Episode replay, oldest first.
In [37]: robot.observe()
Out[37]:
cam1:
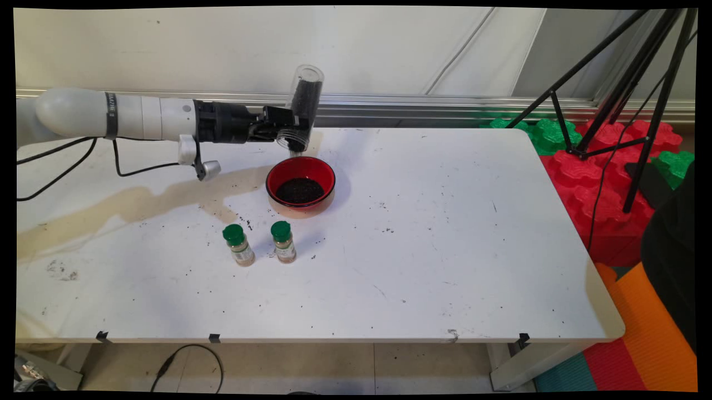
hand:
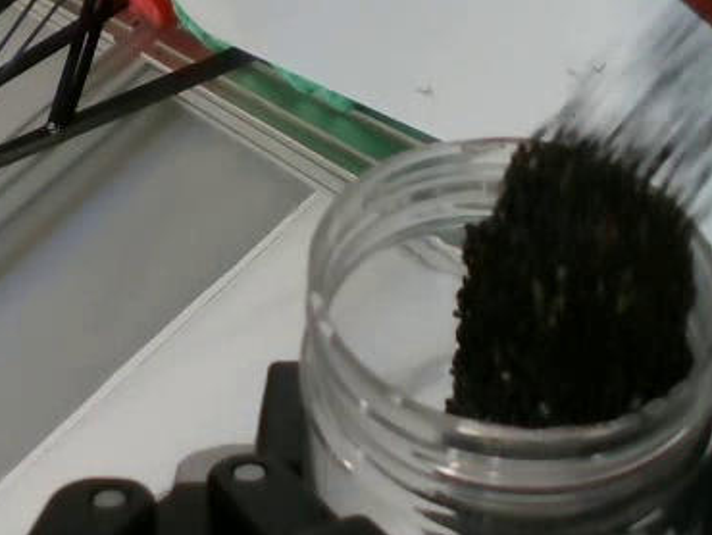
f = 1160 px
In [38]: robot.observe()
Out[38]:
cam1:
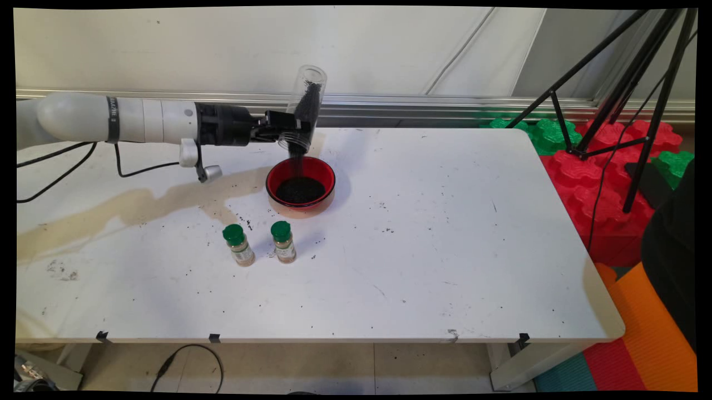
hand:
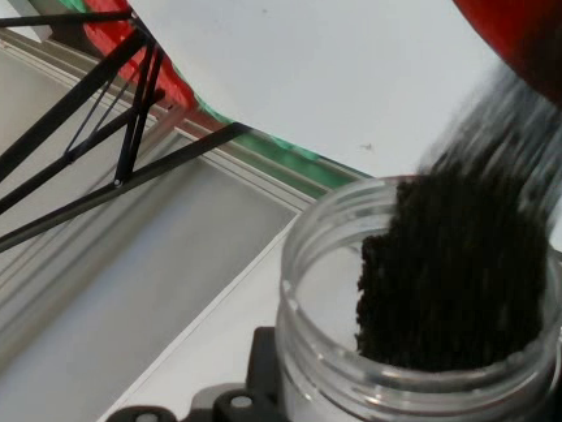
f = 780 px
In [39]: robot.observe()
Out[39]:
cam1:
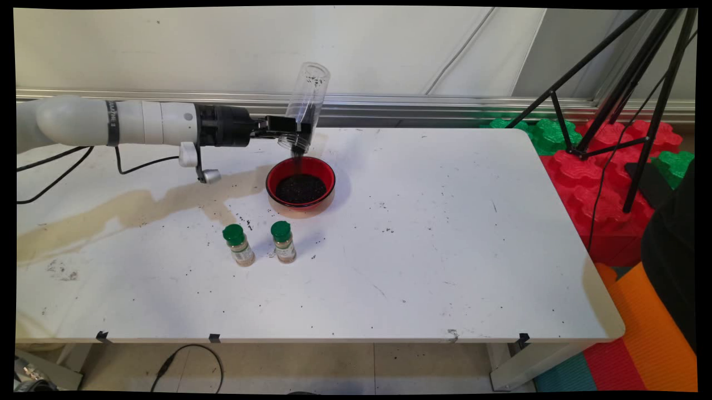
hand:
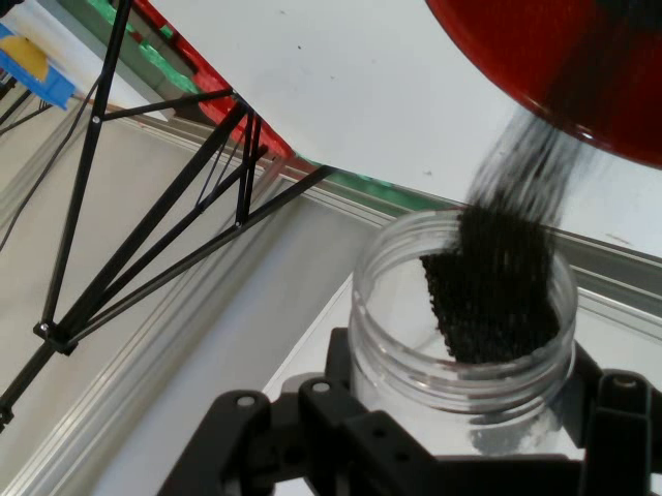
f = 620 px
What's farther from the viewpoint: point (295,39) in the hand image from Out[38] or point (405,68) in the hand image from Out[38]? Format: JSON {"answer": "point (295,39) in the hand image from Out[38]"}
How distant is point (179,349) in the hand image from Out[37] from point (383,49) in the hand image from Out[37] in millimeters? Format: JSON {"answer_mm": 402}
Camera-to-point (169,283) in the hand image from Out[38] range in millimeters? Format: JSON {"answer_mm": 1001}
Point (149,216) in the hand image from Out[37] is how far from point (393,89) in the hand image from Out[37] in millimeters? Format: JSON {"answer_mm": 485}
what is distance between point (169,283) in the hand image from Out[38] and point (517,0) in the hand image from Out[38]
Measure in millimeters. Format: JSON {"answer_mm": 798}
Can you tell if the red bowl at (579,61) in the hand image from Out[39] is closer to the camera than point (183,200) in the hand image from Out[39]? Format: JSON {"answer": true}
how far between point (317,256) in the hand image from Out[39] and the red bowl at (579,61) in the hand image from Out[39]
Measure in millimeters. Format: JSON {"answer_mm": 806}
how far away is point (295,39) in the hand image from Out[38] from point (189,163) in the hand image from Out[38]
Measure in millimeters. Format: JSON {"answer_mm": 645}
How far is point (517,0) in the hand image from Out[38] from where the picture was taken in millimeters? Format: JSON {"answer_mm": 249}
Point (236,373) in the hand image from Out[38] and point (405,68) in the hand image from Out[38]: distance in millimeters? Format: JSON {"answer_mm": 475}
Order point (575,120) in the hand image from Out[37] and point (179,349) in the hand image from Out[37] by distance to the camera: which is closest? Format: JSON {"answer": "point (575,120) in the hand image from Out[37]"}
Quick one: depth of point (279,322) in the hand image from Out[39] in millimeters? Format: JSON {"answer_mm": 992}
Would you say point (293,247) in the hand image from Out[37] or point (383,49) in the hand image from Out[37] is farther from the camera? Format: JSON {"answer": "point (293,247) in the hand image from Out[37]"}
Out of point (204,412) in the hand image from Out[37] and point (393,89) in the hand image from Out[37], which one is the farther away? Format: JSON {"answer": "point (204,412) in the hand image from Out[37]"}
